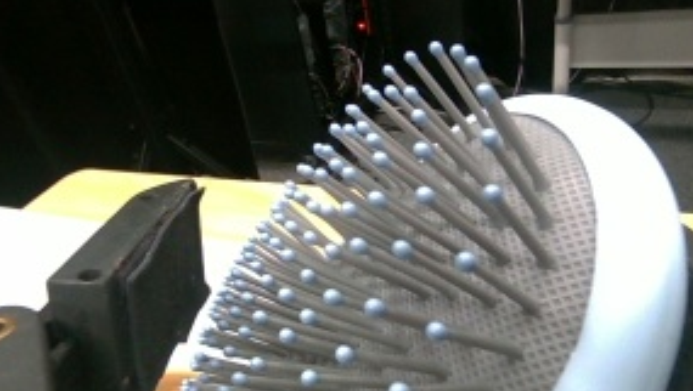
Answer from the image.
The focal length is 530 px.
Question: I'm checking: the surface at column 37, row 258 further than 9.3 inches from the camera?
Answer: Yep

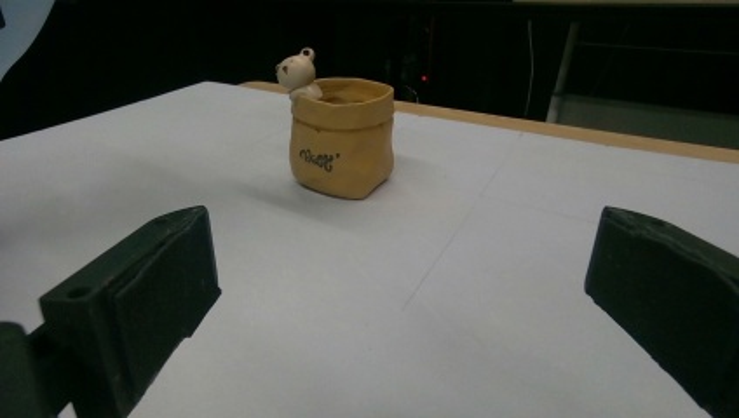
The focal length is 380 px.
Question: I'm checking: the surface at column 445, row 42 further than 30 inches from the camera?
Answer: Yep

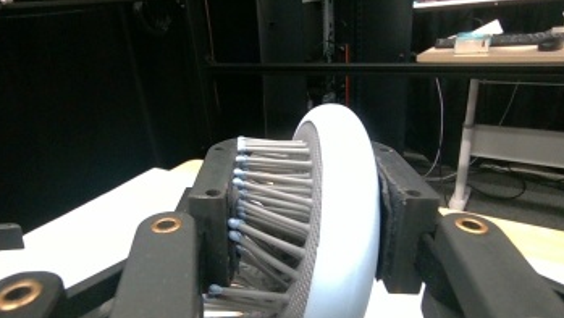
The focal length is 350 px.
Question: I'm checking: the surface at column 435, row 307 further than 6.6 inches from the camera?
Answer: Nope

